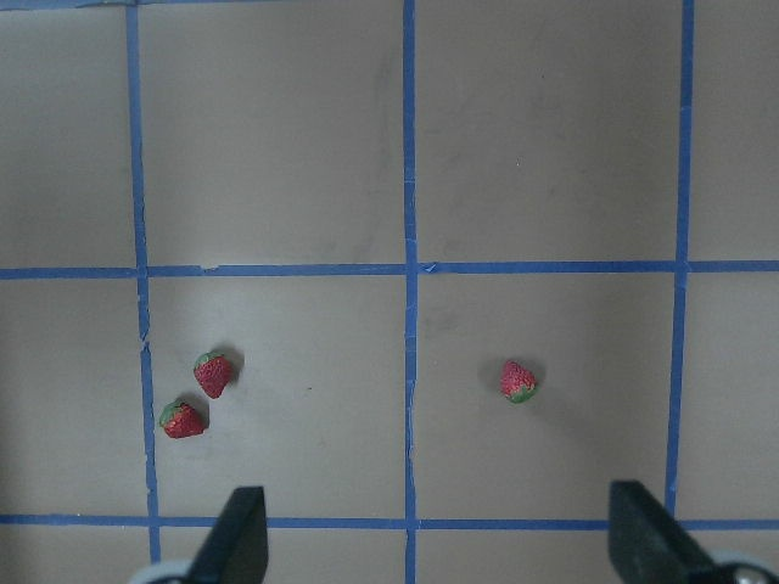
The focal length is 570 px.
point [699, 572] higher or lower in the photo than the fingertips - lower
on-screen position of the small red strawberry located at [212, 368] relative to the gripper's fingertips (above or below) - above
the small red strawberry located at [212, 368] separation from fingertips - 36.8cm
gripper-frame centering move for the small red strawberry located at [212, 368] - left: 17.0cm, down: 4.1cm
